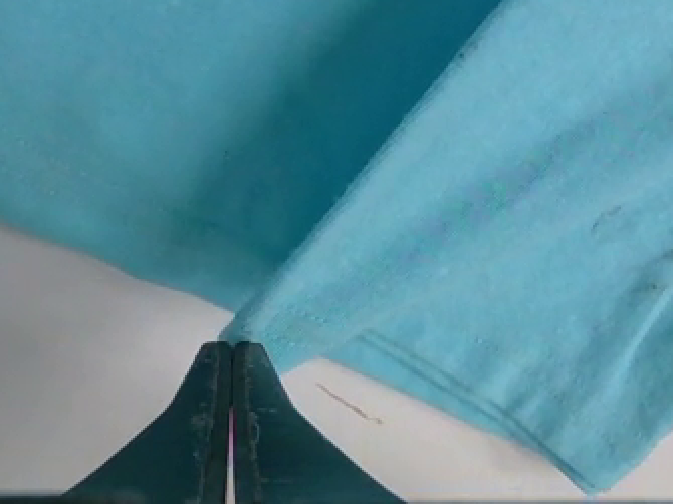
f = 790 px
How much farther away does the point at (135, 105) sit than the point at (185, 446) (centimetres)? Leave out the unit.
6.9
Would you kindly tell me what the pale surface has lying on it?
A blue-green piece of fabric is lying on the pale surface.
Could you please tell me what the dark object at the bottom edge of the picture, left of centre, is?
It is the pair of dark, tapered jaws of a gripper.
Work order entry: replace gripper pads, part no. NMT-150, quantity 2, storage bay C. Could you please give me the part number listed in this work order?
NMT-150
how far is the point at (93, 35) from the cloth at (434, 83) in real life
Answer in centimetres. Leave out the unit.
7.3
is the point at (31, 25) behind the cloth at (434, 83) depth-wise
No.
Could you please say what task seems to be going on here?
Folding or lifting a cloth
